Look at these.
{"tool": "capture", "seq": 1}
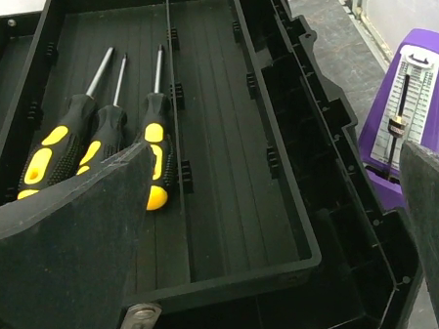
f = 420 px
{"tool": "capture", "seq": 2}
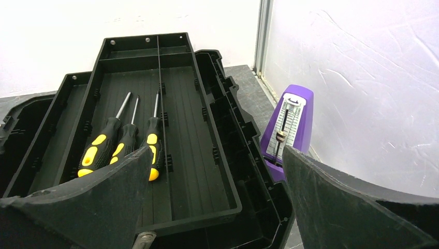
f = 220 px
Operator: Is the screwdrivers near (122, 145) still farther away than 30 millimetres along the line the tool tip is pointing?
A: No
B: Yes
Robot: B: Yes
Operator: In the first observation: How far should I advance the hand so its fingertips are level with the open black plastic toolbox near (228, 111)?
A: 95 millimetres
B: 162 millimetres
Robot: A: 95 millimetres
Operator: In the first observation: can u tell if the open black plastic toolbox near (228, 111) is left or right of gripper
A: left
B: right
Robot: A: left
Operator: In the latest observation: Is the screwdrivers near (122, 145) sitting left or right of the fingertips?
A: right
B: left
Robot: B: left
